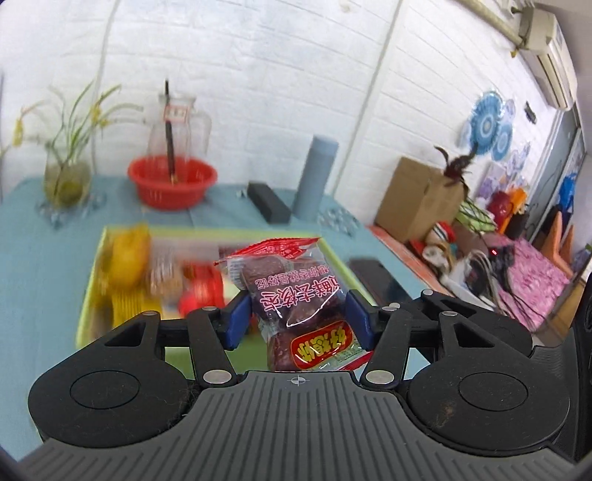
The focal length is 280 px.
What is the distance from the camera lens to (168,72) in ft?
1.52

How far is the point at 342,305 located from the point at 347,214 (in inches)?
23.84

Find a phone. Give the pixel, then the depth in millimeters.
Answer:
[377, 278], 489 millimeters

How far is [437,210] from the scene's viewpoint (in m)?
0.85

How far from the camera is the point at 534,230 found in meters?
2.12

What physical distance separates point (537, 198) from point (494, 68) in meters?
1.59

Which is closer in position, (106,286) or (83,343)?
(83,343)

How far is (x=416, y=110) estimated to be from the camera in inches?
30.90

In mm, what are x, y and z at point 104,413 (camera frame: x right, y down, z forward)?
(-44, 41, 39)

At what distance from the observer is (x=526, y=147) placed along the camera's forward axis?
48.96 inches

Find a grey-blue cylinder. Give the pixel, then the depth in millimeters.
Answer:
[315, 177], 584 millimeters

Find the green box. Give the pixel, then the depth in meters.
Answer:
[88,296], 0.175 meters

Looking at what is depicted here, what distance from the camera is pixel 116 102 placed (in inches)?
17.52

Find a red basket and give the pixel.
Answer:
(171, 181)

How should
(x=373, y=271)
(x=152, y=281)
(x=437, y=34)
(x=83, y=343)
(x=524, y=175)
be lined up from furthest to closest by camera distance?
1. (x=524, y=175)
2. (x=437, y=34)
3. (x=373, y=271)
4. (x=152, y=281)
5. (x=83, y=343)

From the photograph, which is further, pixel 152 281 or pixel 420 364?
pixel 420 364

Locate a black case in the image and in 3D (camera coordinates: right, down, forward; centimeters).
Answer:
[268,201], at (-7.3, -6.5, 58.3)

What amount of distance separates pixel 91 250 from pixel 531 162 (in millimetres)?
2248

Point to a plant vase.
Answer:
(66, 177)

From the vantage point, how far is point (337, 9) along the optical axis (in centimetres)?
51.5

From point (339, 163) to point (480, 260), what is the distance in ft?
1.71

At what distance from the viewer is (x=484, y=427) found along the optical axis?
37 millimetres

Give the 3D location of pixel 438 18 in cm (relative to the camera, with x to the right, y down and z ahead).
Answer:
(44.1, -69.1, 60.3)
